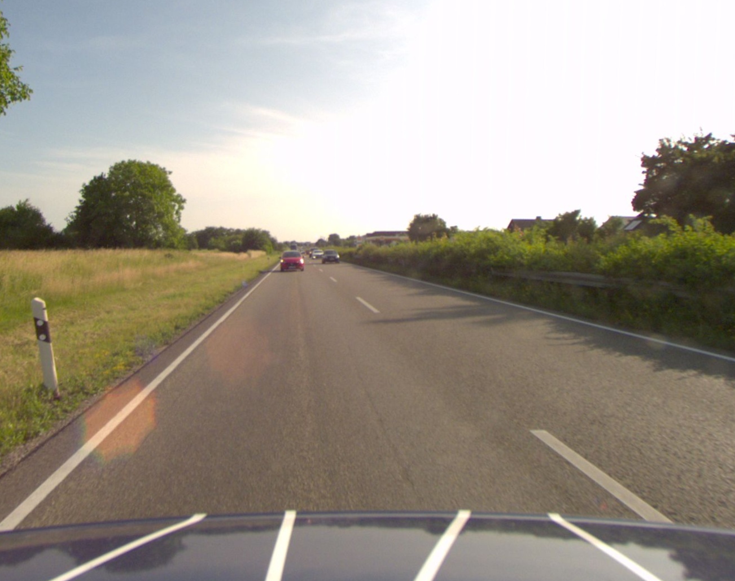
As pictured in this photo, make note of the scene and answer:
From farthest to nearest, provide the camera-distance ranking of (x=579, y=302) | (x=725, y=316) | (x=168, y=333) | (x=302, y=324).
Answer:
(x=579, y=302), (x=302, y=324), (x=168, y=333), (x=725, y=316)

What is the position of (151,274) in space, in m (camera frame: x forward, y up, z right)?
(26.09, 0.83, -11.77)

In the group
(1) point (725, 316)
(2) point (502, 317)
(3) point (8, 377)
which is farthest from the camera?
(2) point (502, 317)

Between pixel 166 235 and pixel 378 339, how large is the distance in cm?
5271

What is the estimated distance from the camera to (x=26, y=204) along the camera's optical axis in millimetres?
48883

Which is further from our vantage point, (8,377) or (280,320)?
(280,320)

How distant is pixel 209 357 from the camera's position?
310 inches

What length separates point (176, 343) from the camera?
9.48 meters

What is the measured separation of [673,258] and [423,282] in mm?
14160

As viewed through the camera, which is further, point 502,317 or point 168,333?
point 502,317

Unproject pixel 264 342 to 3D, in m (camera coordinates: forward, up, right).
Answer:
(9.14, -0.93, -1.93)

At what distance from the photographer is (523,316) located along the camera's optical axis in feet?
40.8

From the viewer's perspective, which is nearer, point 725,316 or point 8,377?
point 8,377

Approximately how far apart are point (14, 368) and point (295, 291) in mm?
12438

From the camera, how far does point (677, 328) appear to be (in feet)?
31.0

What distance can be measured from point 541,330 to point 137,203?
5077 cm

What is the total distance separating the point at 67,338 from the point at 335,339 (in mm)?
5360

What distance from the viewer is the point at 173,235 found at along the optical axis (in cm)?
5577

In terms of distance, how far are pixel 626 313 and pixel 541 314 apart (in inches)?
75.4

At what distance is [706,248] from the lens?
9.72 m

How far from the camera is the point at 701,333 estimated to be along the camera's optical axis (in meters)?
8.96

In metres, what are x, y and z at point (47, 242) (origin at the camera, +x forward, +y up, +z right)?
(48.82, 4.84, -33.49)

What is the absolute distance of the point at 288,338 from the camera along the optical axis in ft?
31.3
